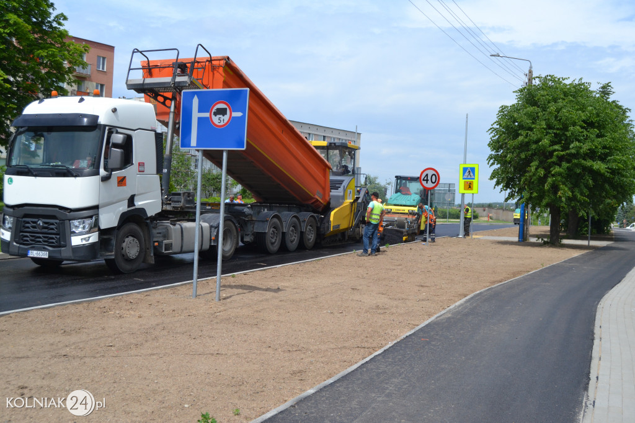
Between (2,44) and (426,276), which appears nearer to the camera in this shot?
(426,276)

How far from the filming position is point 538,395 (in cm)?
486

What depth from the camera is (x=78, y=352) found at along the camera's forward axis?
212 inches

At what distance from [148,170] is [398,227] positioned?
45.7 feet

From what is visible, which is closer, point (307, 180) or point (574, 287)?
point (574, 287)

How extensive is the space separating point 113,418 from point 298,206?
1300 cm

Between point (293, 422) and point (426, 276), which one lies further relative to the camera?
point (426, 276)

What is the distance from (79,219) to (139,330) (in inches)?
151

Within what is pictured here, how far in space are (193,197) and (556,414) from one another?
9.70 meters

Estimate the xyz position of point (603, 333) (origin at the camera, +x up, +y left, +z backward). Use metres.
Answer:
(-1.63, -3.80, -7.25)

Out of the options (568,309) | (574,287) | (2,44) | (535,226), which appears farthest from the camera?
(535,226)

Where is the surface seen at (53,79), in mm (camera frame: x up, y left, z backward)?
(5135, 10233, -21172)

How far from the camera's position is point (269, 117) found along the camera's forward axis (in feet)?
43.3

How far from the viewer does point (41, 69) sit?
20812mm

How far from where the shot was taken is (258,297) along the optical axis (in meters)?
8.74

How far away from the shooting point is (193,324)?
678 cm

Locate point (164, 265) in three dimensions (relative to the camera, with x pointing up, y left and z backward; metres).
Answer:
(-1.23, 3.53, -12.55)

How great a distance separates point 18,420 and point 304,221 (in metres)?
12.9

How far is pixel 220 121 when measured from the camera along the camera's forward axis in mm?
8164

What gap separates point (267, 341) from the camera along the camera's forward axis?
20.2ft

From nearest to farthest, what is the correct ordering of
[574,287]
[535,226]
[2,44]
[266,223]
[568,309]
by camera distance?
[568,309]
[574,287]
[266,223]
[2,44]
[535,226]

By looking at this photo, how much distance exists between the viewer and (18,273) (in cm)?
1019

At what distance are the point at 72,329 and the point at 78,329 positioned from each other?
0.23 feet
